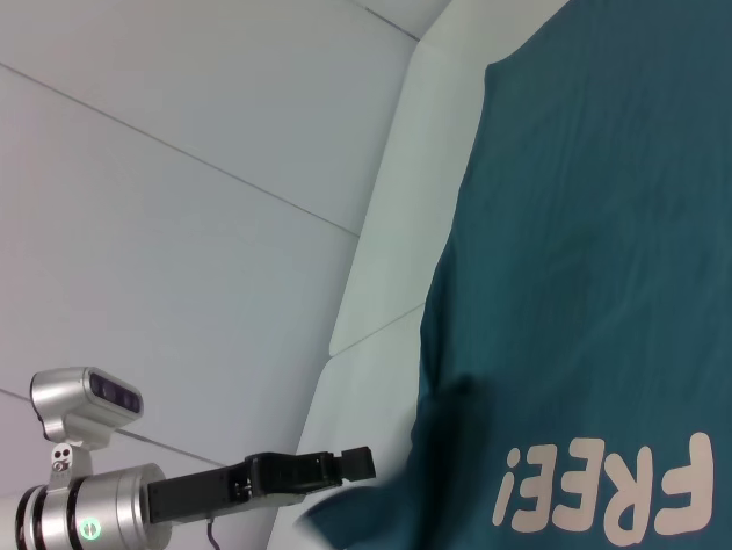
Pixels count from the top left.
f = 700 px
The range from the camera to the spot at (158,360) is 89 centimeters.
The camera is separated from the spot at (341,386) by 85 centimeters.
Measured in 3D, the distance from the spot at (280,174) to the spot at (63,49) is 32 centimeters.
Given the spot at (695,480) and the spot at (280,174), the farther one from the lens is the spot at (280,174).
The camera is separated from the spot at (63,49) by 93 centimeters.
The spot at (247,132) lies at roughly 102 centimeters from the camera.
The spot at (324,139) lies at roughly 107 centimeters from the camera.
